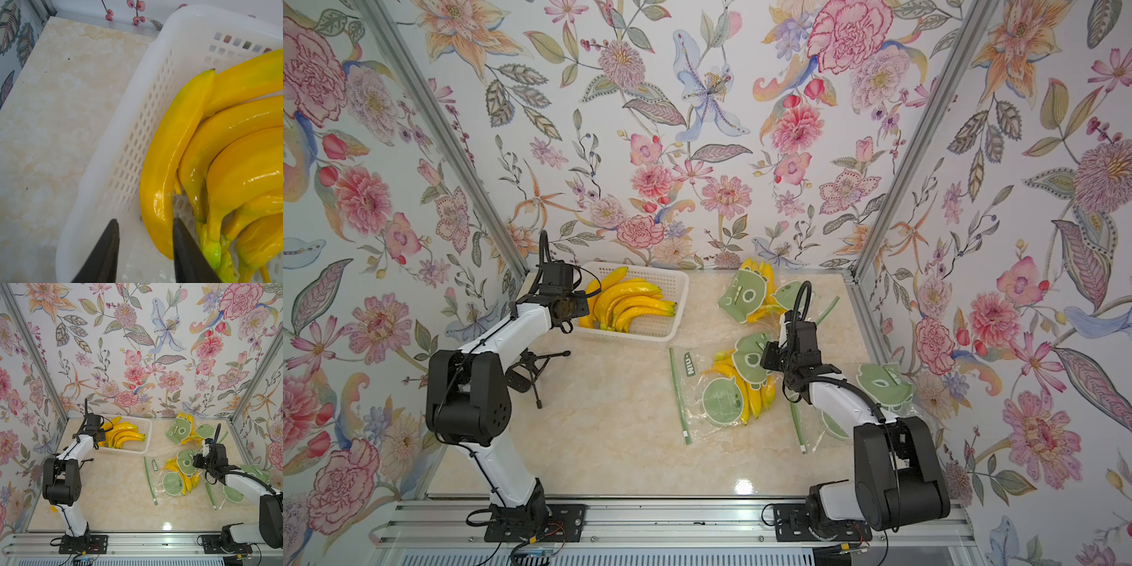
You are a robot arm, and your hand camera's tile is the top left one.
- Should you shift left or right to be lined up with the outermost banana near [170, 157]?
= right
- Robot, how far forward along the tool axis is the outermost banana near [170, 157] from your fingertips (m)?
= 0.072
